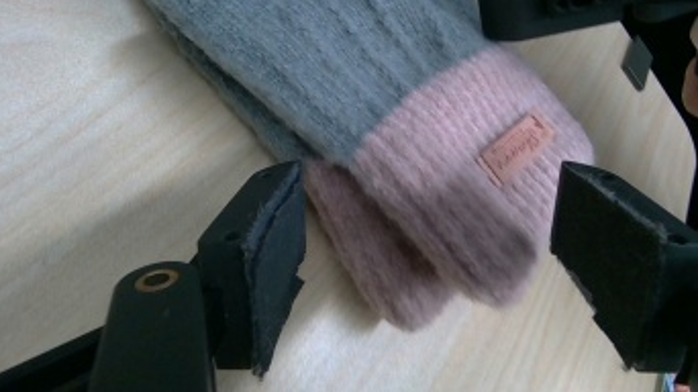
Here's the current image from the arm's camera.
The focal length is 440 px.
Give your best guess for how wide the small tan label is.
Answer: Approx. 0.5 in.
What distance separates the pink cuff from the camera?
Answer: Approx. 4.7 in.
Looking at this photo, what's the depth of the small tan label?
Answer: Approx. 5.2 in.
